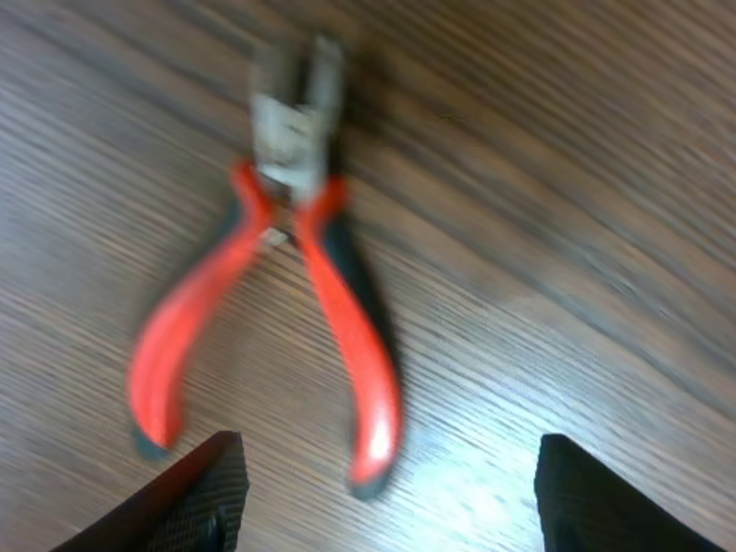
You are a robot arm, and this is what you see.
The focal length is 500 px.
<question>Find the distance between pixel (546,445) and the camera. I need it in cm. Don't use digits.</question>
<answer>nine centimetres</answer>
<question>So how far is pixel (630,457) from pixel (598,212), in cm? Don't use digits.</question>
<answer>seven centimetres</answer>
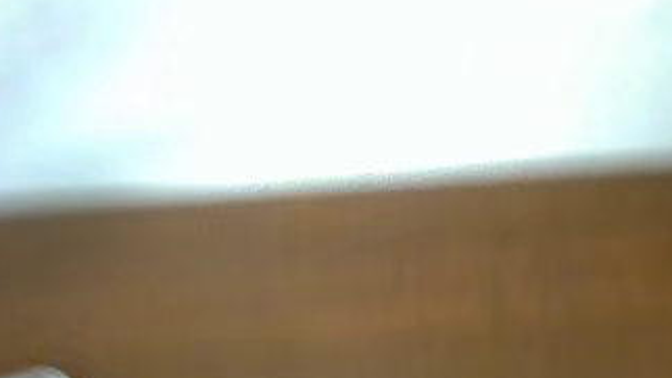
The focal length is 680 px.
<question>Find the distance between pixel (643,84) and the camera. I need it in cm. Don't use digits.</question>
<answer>fifty-one centimetres</answer>
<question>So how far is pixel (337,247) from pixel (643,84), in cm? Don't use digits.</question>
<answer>twenty-nine centimetres</answer>
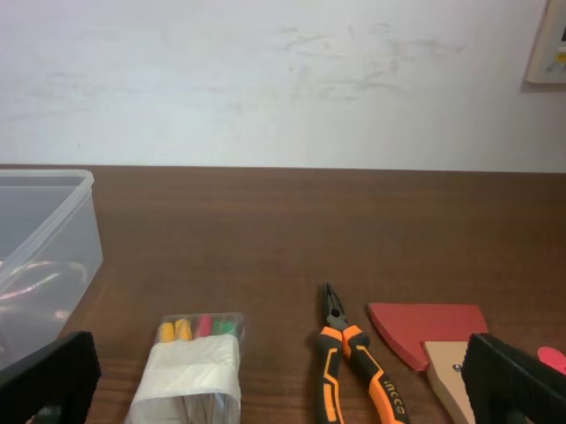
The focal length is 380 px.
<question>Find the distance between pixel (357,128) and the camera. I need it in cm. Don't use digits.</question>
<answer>fifty-nine centimetres</answer>
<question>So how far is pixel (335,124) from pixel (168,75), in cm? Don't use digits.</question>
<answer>twenty-six centimetres</answer>
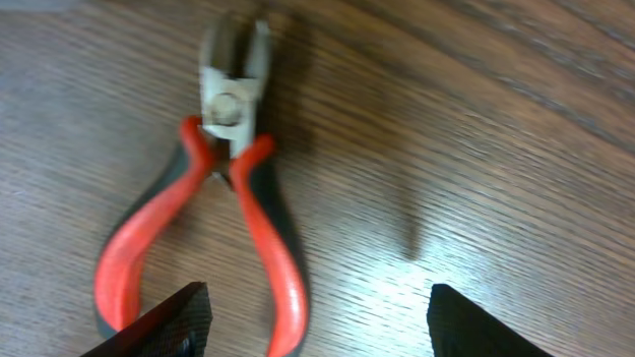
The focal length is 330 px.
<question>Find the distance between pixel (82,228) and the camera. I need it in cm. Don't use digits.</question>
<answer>eleven centimetres</answer>
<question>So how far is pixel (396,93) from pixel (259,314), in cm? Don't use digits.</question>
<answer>nine centimetres</answer>
